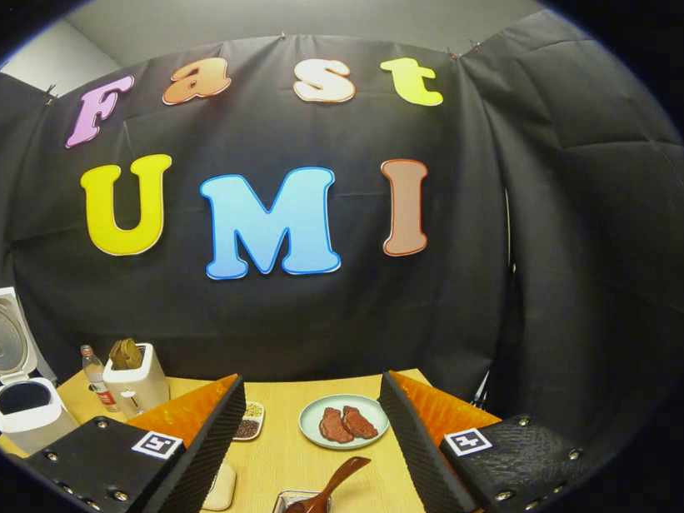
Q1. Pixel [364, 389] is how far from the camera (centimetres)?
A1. ~62 cm

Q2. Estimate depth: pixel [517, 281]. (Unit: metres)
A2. ~0.70 m

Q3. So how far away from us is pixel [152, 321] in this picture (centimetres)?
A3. ~60 cm

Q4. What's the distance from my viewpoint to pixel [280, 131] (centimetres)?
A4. ~65 cm

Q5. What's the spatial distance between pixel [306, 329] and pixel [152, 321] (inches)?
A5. ~18 in

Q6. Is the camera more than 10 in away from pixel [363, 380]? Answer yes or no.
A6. yes

